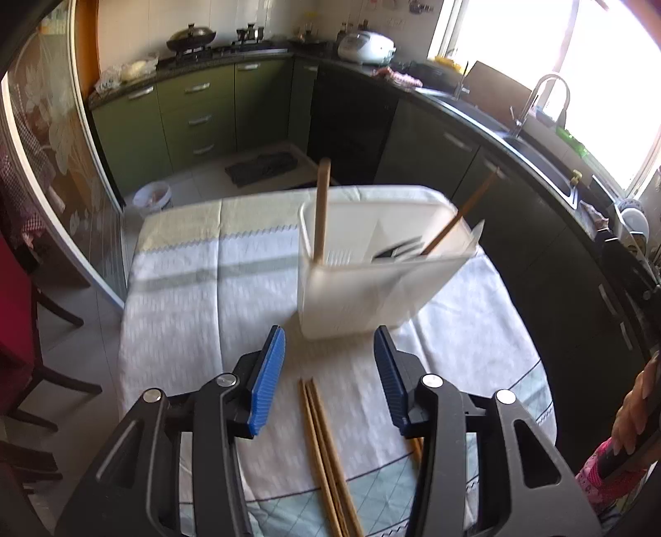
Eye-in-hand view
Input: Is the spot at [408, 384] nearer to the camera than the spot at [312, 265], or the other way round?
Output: The spot at [408, 384].
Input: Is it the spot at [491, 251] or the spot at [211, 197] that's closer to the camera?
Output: The spot at [491, 251].
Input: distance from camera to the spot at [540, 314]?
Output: 27.7 inches.
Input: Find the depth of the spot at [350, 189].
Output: 18.0 inches.
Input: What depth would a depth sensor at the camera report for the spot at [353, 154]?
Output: 49.7 inches.
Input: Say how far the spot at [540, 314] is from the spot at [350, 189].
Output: 34.0 inches.
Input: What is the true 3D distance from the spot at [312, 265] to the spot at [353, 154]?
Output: 50.1 inches.
